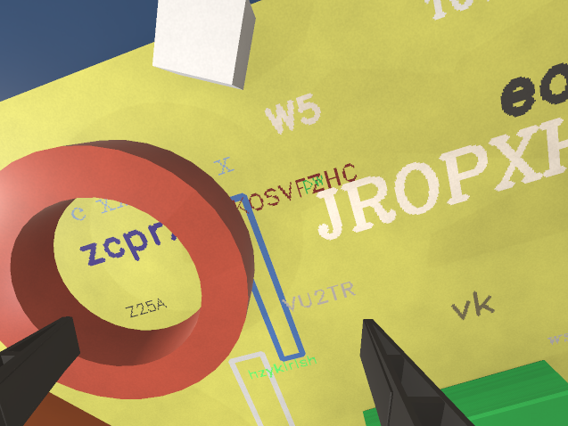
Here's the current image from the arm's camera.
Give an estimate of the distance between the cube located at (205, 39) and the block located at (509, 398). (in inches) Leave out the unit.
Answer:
7.8
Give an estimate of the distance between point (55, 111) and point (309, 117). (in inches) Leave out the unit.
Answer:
4.1
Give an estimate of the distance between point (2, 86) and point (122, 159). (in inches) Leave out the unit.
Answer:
2.8
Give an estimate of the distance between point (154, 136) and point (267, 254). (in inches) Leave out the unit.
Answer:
2.8
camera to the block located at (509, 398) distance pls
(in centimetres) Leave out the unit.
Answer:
15.0
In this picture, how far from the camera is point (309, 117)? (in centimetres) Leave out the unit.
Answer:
12.8
